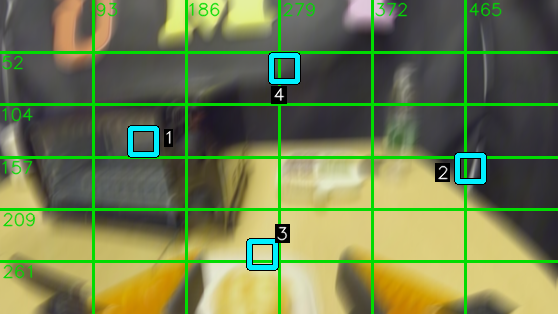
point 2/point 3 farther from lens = point 2
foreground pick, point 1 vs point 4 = point 1
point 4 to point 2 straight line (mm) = 797
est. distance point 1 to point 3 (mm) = 402
